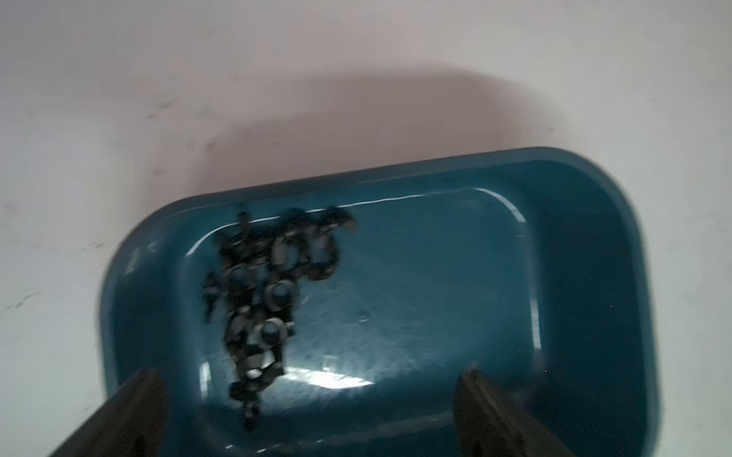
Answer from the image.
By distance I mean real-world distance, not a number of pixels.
**Question:** Between pixel <498, 250> and pixel <528, 312>, what's the distance?
**Answer:** Approximately 42 millimeters.

**Question:** Is pixel <83, 454> in excess of 30 millimeters from the lens? (Y/N)
**Answer:** Y.

**Question:** How far off is pixel <82, 447> from pixel <43, 409>?
**Answer:** Approximately 200 millimeters.

**Question:** nearer the camera? pixel <82, 447> or pixel <622, 72>
**Answer:** Pixel <82, 447>.

**Question:** please estimate depth for pixel <43, 409>
**Answer:** Approximately 197 millimeters.

**Question:** Checking: how far is pixel <498, 250> from my camera right now?
**Answer:** Approximately 244 millimeters.

**Question:** Along the viewing direction, how far away is pixel <555, 37>?
**Answer:** Approximately 236 millimeters.

**Question:** What depth does the camera see pixel <528, 312> at?
**Answer:** Approximately 254 millimeters.

